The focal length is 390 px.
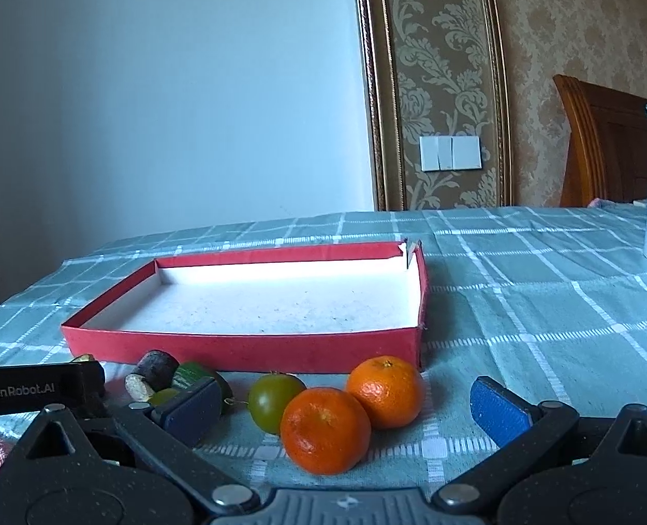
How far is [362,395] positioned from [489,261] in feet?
0.989

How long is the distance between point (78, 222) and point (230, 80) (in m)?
0.554

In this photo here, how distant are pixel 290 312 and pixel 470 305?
0.536ft

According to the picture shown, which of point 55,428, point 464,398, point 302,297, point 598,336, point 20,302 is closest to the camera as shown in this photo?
point 55,428

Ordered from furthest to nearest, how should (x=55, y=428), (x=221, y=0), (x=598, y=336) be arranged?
(x=221, y=0)
(x=598, y=336)
(x=55, y=428)

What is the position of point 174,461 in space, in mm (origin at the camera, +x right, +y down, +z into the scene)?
(-29, 38, 64)

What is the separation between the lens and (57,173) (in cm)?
86.4

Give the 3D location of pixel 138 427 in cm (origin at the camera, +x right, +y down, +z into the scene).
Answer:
(-4.3, 3.6, 7.5)

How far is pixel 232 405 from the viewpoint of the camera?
232 mm

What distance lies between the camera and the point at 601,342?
0.237 meters

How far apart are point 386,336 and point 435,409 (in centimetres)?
5.5

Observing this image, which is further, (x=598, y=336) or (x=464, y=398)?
(x=598, y=336)

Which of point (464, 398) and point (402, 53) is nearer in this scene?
point (464, 398)

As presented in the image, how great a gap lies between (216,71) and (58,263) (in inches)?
26.86

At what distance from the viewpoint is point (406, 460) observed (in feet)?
0.567

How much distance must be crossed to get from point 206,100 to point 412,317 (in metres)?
0.814

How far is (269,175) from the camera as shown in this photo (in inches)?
37.55

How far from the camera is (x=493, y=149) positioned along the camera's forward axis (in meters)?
0.939

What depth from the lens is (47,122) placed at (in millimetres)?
820

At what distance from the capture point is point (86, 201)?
0.902 meters

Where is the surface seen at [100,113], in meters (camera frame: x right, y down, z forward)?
(-0.591, -0.402, 0.846)

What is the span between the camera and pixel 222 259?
0.444m

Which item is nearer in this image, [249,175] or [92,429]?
[92,429]
